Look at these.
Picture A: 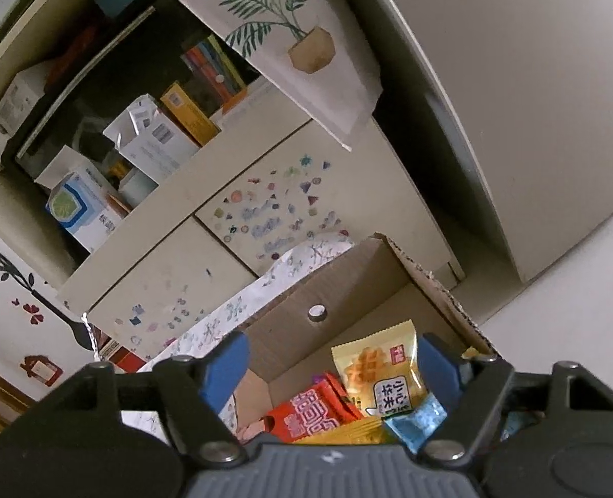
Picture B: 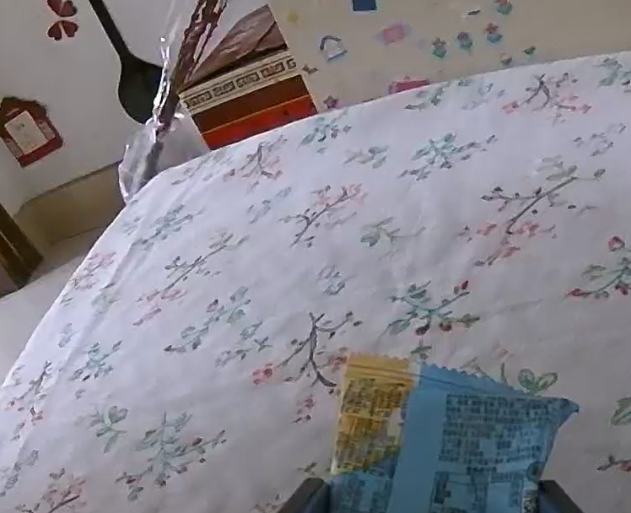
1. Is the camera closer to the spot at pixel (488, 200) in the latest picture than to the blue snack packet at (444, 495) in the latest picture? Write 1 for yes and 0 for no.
0
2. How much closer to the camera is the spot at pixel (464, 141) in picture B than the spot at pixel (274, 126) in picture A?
0.112 meters
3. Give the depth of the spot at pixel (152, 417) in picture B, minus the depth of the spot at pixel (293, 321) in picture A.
-0.084 meters
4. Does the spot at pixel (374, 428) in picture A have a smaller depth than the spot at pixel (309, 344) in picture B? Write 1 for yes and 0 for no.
1
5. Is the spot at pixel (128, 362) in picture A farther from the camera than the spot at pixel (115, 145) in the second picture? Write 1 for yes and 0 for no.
0
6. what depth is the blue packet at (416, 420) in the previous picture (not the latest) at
~0.193 meters
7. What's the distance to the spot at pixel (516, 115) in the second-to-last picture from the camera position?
~0.396 meters
